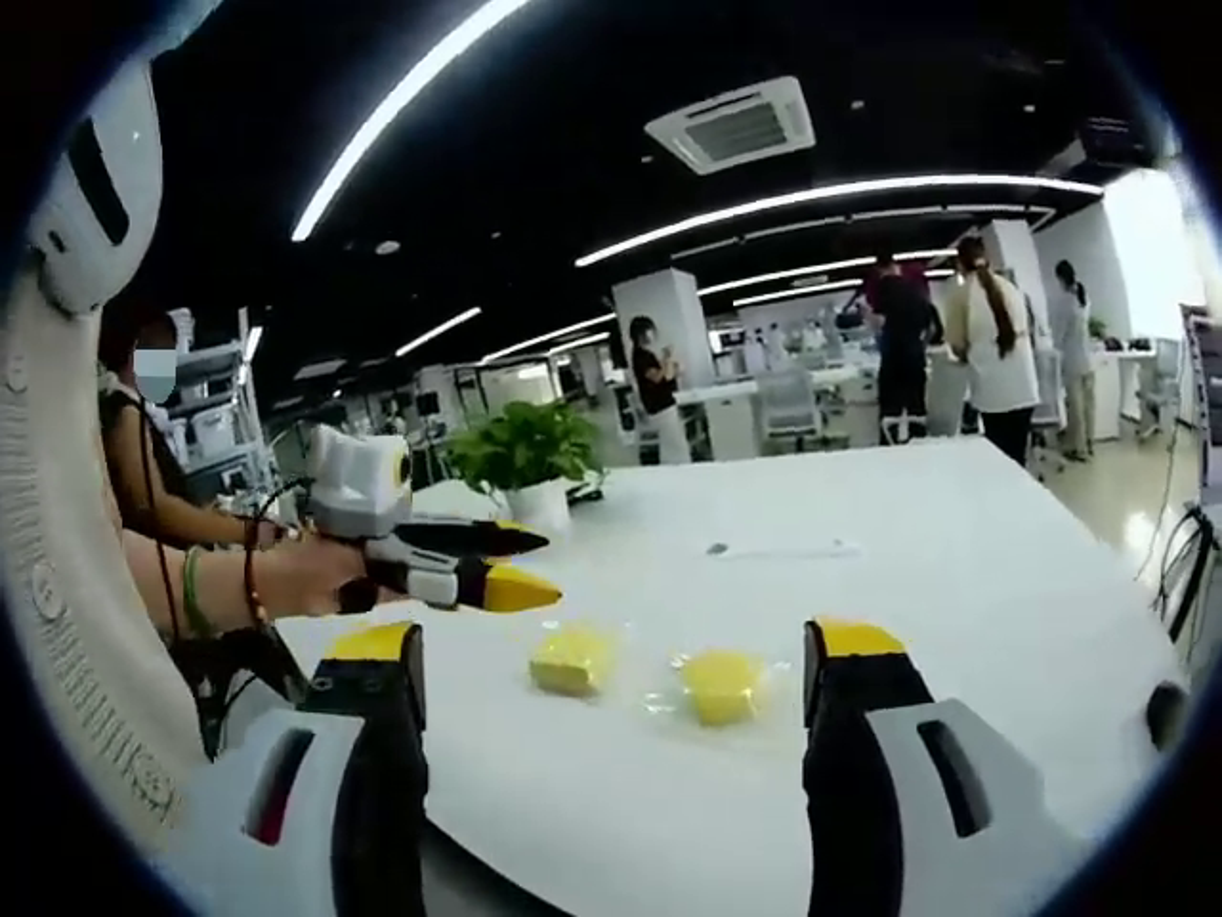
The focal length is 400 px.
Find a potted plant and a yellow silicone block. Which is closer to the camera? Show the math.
Potted plant: at (537, 447), depth ≈ 89.3 cm
Yellow silicone block: at (569, 663), depth ≈ 40.3 cm
Depths: 40.3 < 89.3
Closer: yellow silicone block
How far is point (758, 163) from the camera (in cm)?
274.9
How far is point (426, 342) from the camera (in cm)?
538.9
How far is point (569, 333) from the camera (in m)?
5.587
